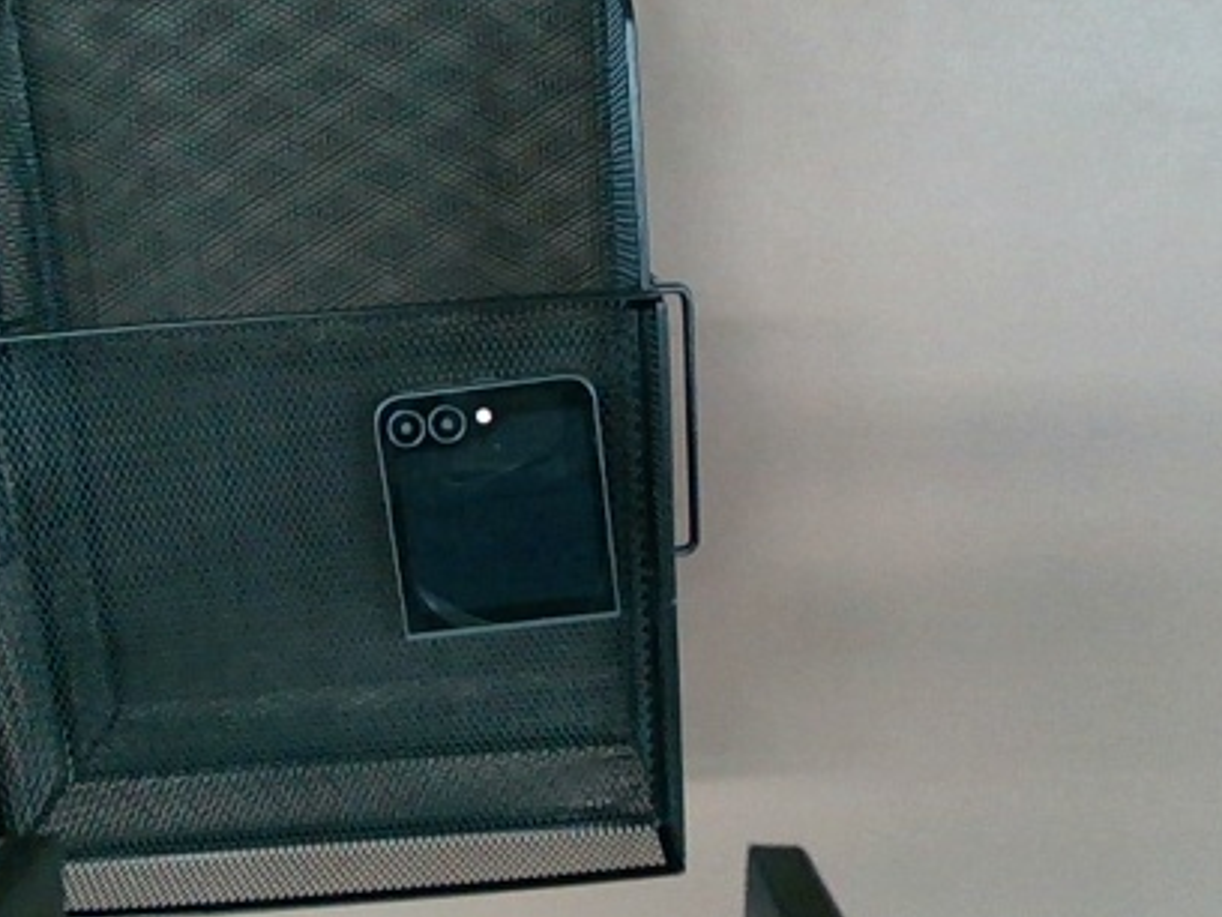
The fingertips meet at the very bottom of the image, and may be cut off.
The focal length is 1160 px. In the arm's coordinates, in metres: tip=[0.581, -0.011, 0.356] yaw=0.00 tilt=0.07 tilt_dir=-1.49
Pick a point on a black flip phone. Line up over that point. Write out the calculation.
Black flip phone: at (492, 501)
Going straight down, the gripper lands at: (448, 514)
Offset right in the picture ≈ 0.015 m
Offset up in the picture ≈ 0.004 m
Picture right, in the arm's axes = (cos(yaw), sin(yaw)) = (cos(0.00), sin(0.00)) = (1.000, 0.000)
Picture up, in the arm's axes = (-sin(yaw), cos(yaw)) = (0.000, 1.000)
Move = offset right × picture right + offset up × picture up = 0.015 × (1.000, 0.000) + 0.004 × (0.000, 1.000) = (0.015, 0.004) m
Target = tip + move = (0.581, -0.011) + (0.015, 0.004) = (0.596, -0.007) m
Length of the move = √(0.015² + 0.004²) = 0.016 m
Lined up to begin with (within 0.02 m)? 0.016 < 0.02, so yes
